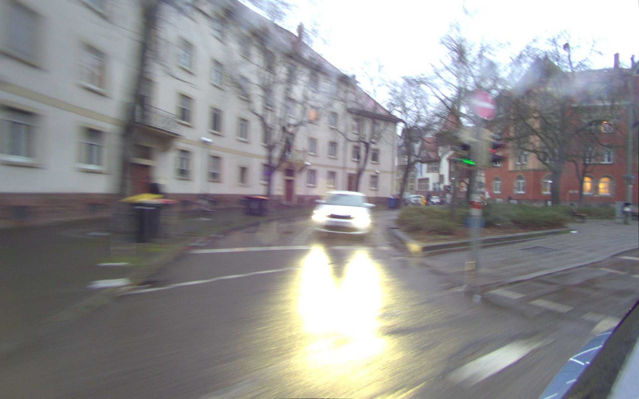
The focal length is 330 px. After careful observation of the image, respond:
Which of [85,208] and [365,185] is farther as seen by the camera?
[365,185]

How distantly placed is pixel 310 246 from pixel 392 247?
2.46m

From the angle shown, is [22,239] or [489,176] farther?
[489,176]

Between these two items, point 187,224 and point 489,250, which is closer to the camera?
point 489,250

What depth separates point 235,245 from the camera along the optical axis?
9305 mm

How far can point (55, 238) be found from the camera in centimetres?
799

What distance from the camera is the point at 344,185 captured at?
35.8 m

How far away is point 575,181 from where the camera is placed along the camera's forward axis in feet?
143

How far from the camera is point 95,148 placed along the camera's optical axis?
13.7 metres

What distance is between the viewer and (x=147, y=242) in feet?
28.2

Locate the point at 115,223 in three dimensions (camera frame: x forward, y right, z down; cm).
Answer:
(932, -563, 75)

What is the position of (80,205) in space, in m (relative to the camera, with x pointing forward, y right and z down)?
(12.27, -8.73, 0.34)

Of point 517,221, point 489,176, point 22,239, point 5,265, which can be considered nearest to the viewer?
point 5,265

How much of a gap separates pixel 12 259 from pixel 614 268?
12726 millimetres

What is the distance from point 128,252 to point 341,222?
20.3 feet

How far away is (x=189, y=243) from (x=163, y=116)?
10709 mm

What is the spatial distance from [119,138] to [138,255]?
3.98m

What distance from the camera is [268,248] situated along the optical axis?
8820mm

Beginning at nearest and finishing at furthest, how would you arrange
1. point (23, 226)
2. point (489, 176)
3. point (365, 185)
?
point (23, 226) → point (365, 185) → point (489, 176)

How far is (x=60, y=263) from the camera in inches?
241

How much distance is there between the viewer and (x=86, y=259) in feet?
21.4

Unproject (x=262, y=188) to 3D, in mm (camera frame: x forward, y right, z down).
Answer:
(26831, -4260, -584)

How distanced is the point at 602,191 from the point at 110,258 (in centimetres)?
5475
